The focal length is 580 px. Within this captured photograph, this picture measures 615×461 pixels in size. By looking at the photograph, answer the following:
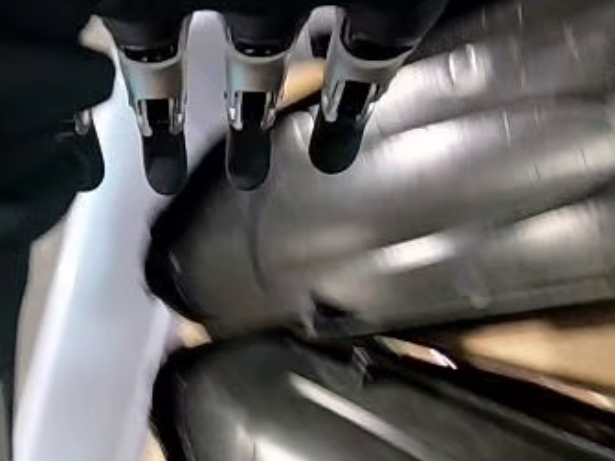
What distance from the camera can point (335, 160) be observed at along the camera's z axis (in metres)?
0.175

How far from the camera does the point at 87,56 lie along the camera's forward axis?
60 millimetres

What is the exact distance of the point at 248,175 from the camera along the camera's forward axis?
0.186m

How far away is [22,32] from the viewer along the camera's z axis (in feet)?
0.170

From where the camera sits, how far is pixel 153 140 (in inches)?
6.73

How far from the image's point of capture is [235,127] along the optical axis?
175 mm

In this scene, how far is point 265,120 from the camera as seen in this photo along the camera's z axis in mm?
172

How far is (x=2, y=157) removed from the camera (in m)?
0.055
